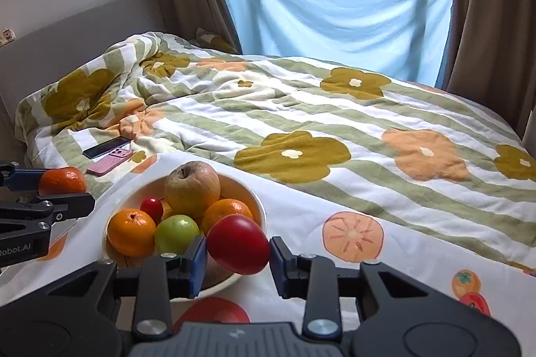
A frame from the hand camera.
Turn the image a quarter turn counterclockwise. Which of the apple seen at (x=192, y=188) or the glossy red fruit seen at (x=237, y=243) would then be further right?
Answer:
the glossy red fruit
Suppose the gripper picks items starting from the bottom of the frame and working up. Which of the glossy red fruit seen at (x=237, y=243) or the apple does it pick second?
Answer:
the apple
